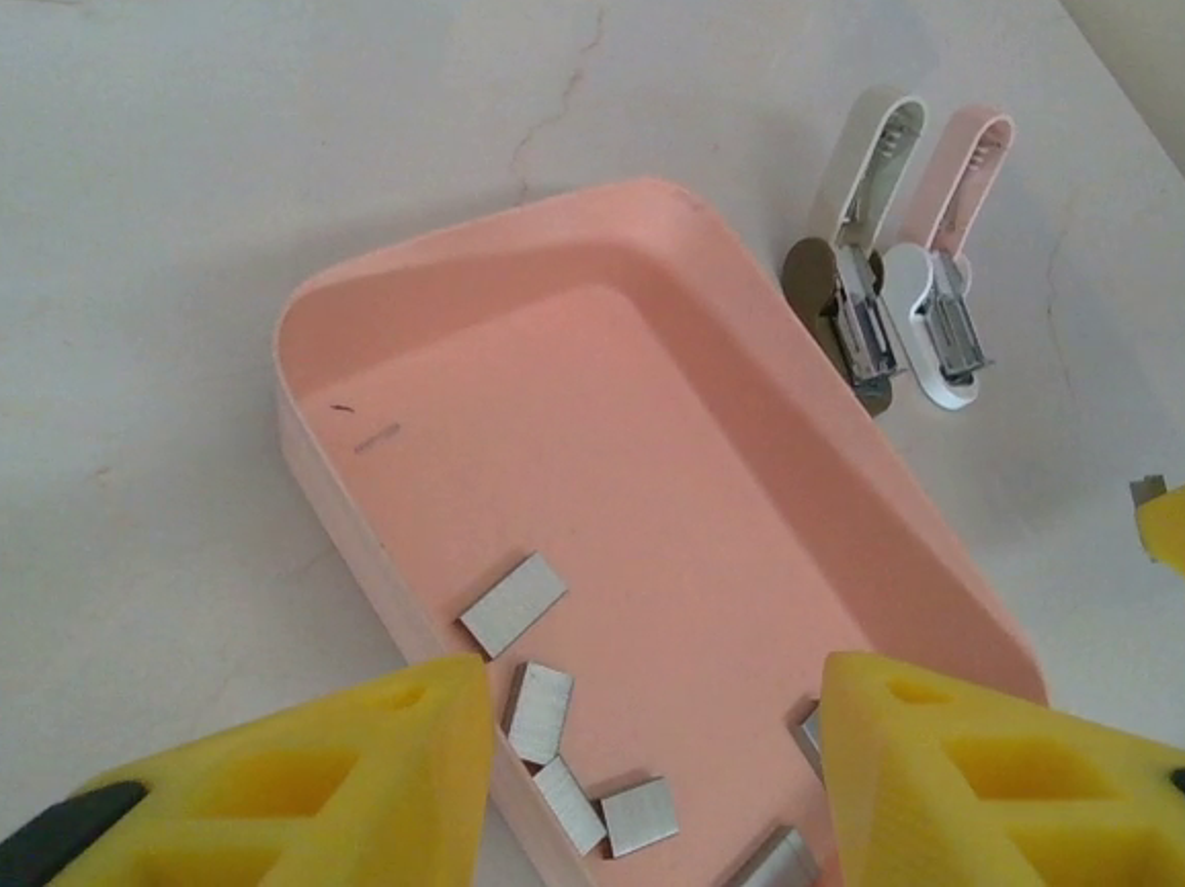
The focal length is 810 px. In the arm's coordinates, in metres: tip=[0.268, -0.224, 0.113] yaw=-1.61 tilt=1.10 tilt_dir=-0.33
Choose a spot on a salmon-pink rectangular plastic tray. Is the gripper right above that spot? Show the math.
Salmon-pink rectangular plastic tray: pixel (575, 375)
Spot straight below the gripper: (420, 789)
Error right in the picture ≈ 0.027 m
Error up in the picture ≈ 0.109 m
Picture right, in the arm's axes = (cos(yaw), sin(yaw)) = (cos(-1.61), sin(-1.61)) = (-0.039, -0.999)
Picture up, in the arm's axes = (-sin(yaw), cos(yaw)) = (0.999, -0.039)
Move = error right * picture right + error up * picture up = 0.027 * (-0.039, -0.999) + 0.109 * (0.999, -0.039) = (0.108, -0.031) m
Goal = tip + move = (0.268, -0.224) + (0.108, -0.031) = (0.376, -0.255) m
Length of the move = sqrt(0.108^2 + (-0.031)^2) = 0.112 m
Lined up (within 0.02 m)? 0.112 >= 0.02, so no
